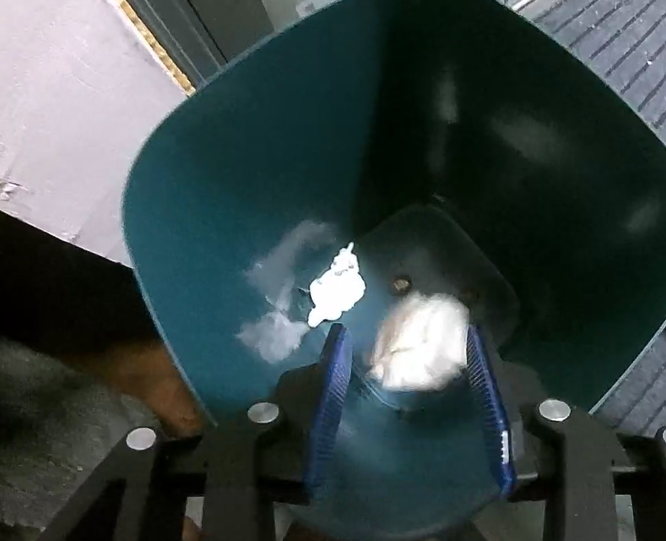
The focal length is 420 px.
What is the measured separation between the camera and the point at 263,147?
253 mm

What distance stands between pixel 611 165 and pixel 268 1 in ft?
0.85

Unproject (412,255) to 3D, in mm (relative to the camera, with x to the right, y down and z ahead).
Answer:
(82, -15, 430)

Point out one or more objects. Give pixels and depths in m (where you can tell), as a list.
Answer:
- crumpled white paper wad (423, 340)
- smaller white scrap (336, 291): 0.431 m

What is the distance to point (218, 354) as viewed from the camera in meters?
0.20

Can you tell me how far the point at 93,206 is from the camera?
254 mm

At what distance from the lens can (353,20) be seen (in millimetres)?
202

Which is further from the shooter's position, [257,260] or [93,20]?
[257,260]

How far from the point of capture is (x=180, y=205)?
0.727 ft

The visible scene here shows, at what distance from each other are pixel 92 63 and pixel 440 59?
208 mm

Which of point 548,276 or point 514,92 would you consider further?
point 548,276

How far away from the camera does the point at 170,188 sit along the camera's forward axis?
21.1 centimetres

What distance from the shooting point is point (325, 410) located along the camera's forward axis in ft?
0.29

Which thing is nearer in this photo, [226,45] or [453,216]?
[226,45]

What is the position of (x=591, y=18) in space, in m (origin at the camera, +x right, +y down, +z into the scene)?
(0.374, -0.374, 0.447)

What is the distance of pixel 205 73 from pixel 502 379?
27.1 centimetres

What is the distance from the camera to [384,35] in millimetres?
220

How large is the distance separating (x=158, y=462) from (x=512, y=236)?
335mm
